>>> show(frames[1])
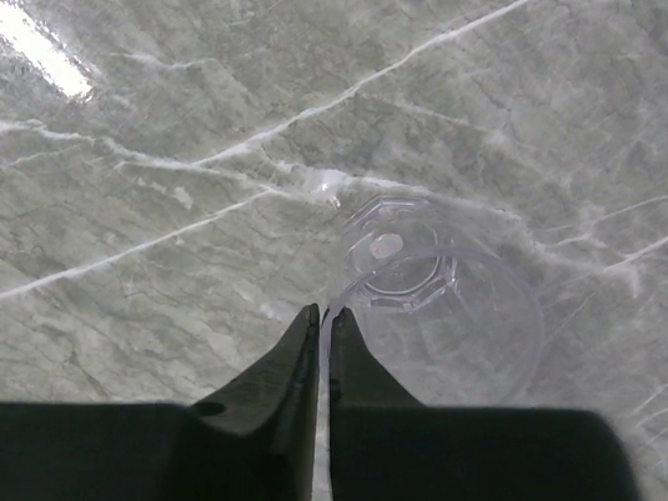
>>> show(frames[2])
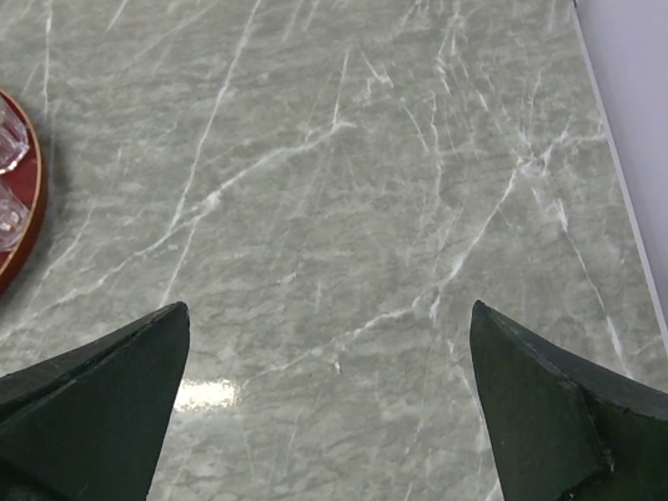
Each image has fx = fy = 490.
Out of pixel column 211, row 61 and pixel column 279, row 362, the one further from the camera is pixel column 211, row 61.
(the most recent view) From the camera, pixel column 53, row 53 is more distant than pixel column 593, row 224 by 9.8 centimeters.
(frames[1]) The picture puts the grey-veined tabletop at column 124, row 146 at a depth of 17.9 centimeters.
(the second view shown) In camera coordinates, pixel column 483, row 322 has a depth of 13.3 centimeters.
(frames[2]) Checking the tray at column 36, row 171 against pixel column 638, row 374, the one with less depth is pixel column 638, row 374.
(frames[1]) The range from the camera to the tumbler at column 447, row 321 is 21.8 centimeters.
